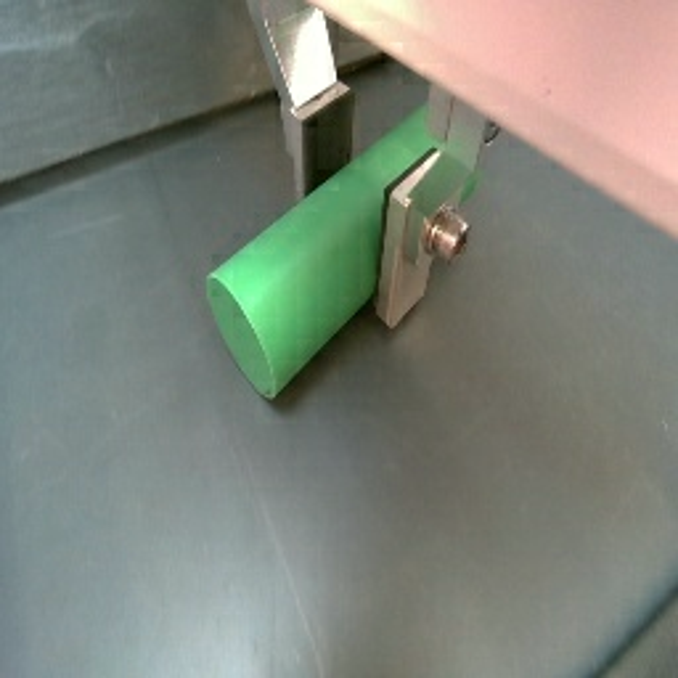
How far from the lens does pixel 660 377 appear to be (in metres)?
0.133

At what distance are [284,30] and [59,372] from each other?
109 mm

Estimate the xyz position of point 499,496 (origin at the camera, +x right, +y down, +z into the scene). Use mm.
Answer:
(47, 32, 116)

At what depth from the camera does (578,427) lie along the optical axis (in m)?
0.125

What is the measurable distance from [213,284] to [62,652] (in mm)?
77

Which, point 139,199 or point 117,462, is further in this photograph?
point 139,199

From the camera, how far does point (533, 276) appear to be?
154mm

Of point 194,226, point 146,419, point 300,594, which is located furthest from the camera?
point 194,226

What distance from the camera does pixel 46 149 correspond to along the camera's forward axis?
17.5 centimetres

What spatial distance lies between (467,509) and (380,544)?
0.084 feet

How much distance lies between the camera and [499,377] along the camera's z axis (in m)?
0.134

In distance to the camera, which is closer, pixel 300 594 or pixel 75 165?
pixel 300 594

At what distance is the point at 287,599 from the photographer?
0.342ft

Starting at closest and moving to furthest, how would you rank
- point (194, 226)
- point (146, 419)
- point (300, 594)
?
point (300, 594), point (146, 419), point (194, 226)

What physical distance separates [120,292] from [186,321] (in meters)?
0.029

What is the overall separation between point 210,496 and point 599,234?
16.3 cm

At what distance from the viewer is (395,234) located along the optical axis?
4.50 inches

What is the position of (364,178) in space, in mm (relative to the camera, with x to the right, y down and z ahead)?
(10, -38, 128)

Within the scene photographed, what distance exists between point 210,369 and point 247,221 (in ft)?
0.182

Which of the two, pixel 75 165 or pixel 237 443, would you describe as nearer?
pixel 237 443

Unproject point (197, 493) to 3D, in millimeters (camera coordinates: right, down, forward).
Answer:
(-38, 32, 117)

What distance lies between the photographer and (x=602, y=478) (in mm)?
118

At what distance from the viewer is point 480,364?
13.6cm
